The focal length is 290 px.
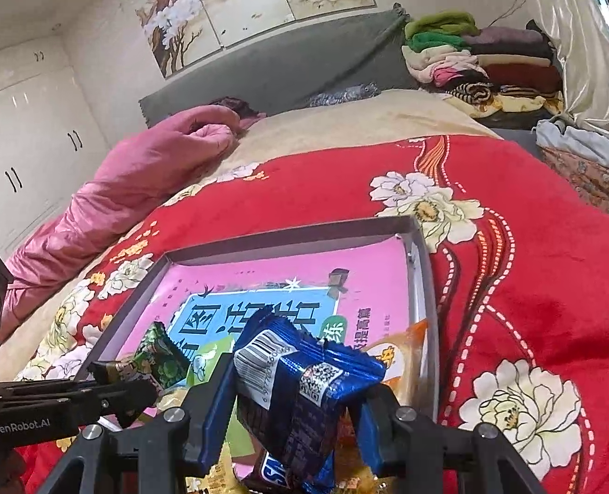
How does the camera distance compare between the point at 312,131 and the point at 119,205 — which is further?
the point at 312,131

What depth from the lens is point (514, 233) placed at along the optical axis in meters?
0.205

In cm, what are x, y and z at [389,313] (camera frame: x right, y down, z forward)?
(6.0, 4.6, 19.2)

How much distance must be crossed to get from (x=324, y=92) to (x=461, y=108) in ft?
2.998

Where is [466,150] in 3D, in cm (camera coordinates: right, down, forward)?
(27.5, -17.3, 41.1)

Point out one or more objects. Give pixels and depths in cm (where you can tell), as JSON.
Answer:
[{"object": "red plush blanket", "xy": [550, 286]}, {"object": "orange pack", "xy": [401, 370], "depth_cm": 11.8}, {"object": "blue foil packet", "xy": [304, 393], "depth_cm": 8.5}]

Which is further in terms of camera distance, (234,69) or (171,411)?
(234,69)

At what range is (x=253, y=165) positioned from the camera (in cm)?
62.3

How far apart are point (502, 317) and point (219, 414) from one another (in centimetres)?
17.6

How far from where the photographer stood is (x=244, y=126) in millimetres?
1620

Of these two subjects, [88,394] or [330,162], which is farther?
[330,162]

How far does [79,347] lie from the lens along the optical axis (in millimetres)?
290

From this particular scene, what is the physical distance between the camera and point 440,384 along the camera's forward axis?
14.2 centimetres

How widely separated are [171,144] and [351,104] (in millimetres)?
954

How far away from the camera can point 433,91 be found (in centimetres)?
132.7

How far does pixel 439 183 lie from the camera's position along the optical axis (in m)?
0.358

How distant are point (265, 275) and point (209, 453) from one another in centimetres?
22.0

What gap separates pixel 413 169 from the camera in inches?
15.92
